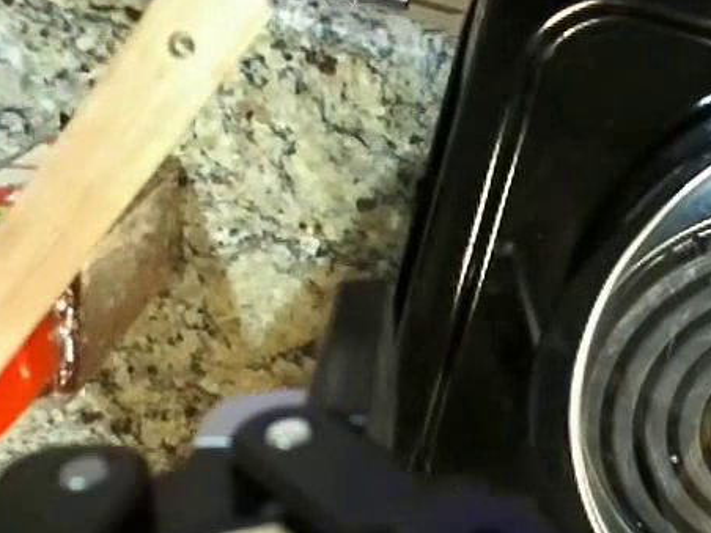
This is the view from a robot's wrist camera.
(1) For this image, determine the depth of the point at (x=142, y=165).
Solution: The depth is 29.9 cm.
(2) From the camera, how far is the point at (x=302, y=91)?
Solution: Somewhere near 44.7 cm.
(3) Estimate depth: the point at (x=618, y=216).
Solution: 38.6 cm, roughly.
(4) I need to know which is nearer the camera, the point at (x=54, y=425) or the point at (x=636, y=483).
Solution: The point at (x=636, y=483) is closer.
